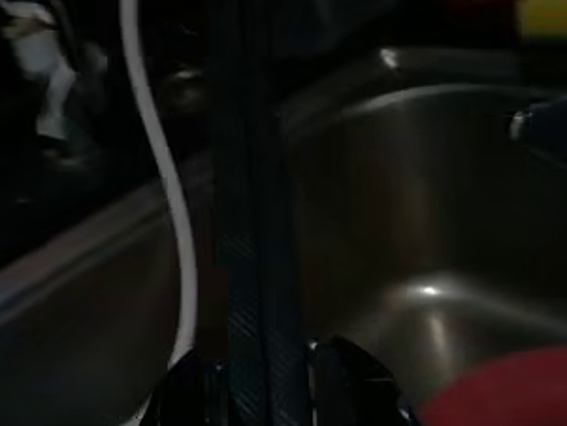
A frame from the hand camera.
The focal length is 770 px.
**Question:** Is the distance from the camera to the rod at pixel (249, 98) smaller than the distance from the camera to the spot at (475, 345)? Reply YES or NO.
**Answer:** YES

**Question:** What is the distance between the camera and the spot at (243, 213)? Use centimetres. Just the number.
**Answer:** 10.5

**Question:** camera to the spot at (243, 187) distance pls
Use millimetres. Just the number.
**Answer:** 108

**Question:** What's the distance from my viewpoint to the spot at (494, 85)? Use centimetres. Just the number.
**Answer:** 57.2

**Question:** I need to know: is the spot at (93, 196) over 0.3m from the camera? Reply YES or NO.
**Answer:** YES

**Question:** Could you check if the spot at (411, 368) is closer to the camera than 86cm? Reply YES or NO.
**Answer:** YES

